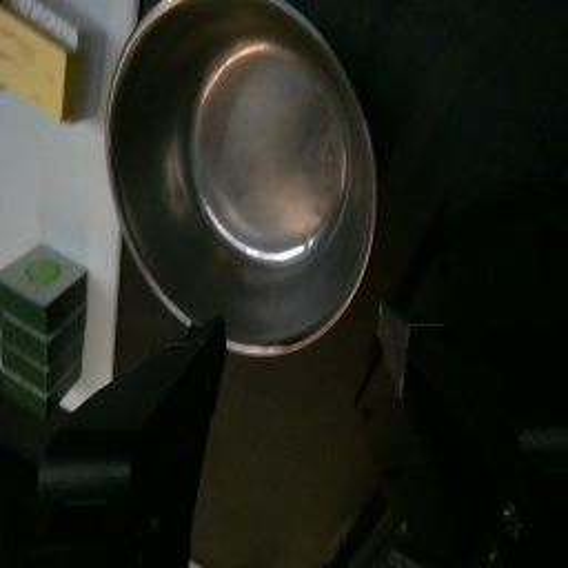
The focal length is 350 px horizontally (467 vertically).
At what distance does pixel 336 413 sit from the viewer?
22.8 cm

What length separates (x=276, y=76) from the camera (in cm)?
15.9

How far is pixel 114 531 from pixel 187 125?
0.469ft

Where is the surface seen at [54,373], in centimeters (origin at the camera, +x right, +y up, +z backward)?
(-16.3, -4.8, -24.3)

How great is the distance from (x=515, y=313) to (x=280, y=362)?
132mm

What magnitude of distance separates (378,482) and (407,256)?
0.133 m

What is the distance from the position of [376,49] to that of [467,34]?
3.5 centimetres

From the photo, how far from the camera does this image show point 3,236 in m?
0.246

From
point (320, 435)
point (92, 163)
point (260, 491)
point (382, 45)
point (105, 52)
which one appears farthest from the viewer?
point (260, 491)

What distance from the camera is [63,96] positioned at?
154mm

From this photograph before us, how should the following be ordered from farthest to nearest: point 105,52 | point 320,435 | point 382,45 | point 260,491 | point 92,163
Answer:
point 260,491, point 320,435, point 92,163, point 105,52, point 382,45

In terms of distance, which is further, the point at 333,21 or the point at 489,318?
the point at 489,318

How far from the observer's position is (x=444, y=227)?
0.167m

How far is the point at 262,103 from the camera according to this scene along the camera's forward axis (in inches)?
6.50

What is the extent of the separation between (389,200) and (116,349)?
21.2 cm

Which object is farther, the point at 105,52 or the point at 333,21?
the point at 105,52

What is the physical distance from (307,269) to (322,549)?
20.5 cm

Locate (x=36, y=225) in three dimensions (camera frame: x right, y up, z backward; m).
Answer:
(-0.169, 0.029, -0.234)

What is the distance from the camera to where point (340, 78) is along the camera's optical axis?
112 millimetres

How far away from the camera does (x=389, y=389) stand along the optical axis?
212mm

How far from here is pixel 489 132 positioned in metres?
0.148

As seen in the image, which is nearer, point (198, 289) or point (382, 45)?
point (382, 45)

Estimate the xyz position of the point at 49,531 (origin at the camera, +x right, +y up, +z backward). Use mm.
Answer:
(-46, -36, -67)
